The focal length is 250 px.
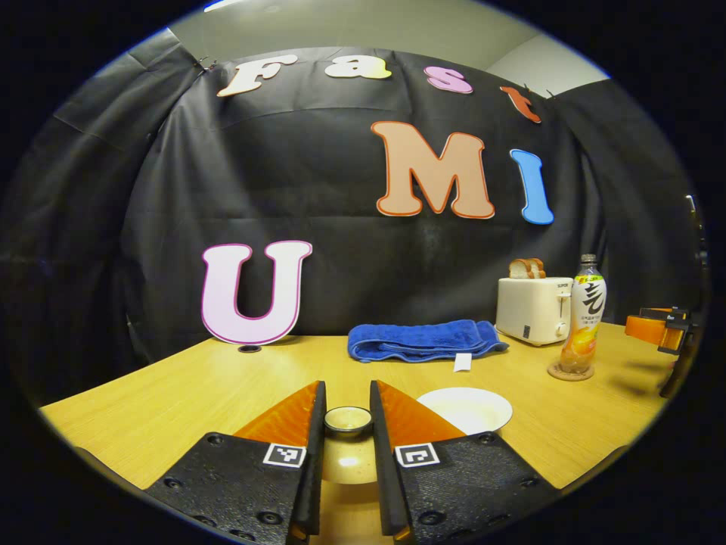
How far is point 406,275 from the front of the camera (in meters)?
0.656

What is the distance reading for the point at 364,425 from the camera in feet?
0.299

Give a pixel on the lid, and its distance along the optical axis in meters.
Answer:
[349,420], 0.098 meters

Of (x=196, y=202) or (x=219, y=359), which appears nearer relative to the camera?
(x=219, y=359)

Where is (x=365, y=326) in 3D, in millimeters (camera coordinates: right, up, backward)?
(8, -156, -599)

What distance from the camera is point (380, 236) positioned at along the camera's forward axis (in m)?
0.635

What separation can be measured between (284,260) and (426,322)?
449 millimetres

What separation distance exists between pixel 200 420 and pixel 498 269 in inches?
31.65

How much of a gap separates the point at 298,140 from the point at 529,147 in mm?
905

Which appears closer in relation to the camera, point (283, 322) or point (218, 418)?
point (218, 418)

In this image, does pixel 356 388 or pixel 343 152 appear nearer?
pixel 356 388

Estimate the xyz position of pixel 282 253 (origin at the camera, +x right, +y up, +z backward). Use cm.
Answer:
(-22.4, 5.9, -64.4)

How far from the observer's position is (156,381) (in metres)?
0.232

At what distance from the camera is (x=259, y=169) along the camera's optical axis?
631 mm

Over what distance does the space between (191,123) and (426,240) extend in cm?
101.8

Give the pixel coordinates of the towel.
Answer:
(423, 339)

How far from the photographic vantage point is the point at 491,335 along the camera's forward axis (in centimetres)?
49.5

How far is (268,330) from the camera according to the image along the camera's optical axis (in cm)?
54.1

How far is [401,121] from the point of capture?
1.973 feet
